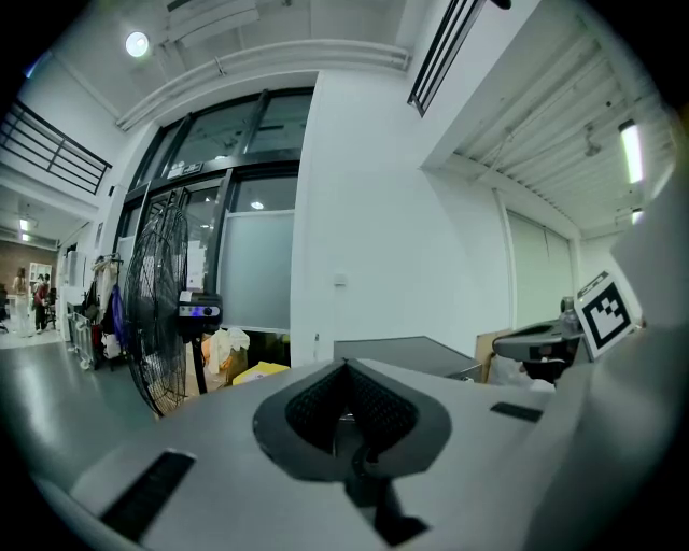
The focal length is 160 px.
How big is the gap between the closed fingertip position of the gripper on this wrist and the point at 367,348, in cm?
79.9

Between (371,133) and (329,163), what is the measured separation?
617 millimetres

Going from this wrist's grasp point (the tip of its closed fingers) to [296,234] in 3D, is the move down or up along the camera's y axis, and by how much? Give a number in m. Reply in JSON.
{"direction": "up", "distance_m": 0.404}

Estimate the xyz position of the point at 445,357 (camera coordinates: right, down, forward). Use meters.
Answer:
(0.461, 0.355, 0.618)

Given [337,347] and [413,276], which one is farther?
[413,276]

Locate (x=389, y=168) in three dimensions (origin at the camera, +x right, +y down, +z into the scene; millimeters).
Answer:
(440, -1040, 1327)

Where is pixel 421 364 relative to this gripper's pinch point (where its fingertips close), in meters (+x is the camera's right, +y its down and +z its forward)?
(0.319, 0.301, 0.480)

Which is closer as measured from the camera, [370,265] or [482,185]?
[370,265]

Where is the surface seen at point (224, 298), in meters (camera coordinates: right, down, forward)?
(-1.245, 0.209, 1.498)

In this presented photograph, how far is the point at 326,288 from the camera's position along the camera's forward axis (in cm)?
123.1

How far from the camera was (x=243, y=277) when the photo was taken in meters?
1.524

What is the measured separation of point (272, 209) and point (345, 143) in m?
1.017

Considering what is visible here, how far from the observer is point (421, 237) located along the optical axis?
1302 millimetres

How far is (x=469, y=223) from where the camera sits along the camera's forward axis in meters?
1.353

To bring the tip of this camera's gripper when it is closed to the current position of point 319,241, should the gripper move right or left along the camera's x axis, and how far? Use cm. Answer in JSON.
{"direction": "left", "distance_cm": 18.9}

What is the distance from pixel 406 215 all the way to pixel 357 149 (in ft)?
2.675

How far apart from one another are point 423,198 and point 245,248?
71.75 inches

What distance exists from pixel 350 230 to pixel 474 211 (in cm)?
136.9

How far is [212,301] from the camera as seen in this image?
551 millimetres

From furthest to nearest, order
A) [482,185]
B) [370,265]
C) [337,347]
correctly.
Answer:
[482,185], [370,265], [337,347]

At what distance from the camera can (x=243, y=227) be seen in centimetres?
155.7

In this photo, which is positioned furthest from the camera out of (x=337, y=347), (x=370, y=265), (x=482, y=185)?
(x=482, y=185)

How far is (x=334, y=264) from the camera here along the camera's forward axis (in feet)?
4.089

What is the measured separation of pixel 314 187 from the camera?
1.274 meters

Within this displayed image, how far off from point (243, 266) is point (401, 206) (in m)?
1.626

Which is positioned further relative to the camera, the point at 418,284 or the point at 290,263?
the point at 290,263

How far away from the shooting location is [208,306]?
1.730 ft
